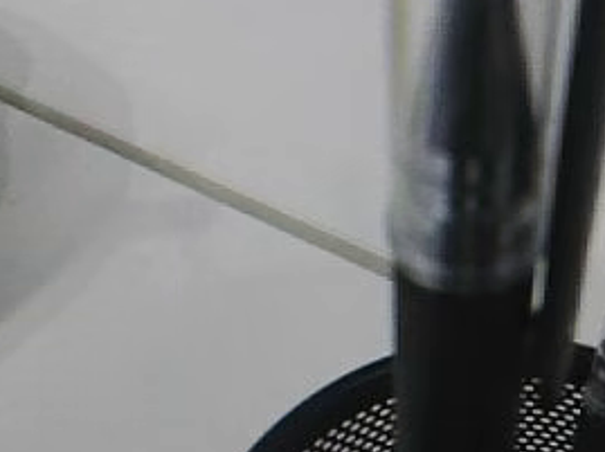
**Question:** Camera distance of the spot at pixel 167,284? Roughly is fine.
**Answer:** The depth is 322 mm.

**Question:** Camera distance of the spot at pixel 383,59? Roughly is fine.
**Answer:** The depth is 373 mm.

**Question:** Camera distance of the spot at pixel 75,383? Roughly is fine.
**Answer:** The depth is 304 mm.

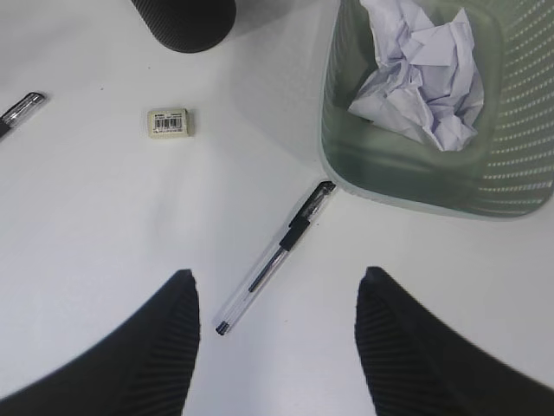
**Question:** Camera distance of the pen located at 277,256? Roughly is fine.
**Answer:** The depth is 349 mm.

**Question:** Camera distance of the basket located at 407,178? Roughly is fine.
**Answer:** The depth is 350 mm.

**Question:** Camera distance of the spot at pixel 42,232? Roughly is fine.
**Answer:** The depth is 361 mm.

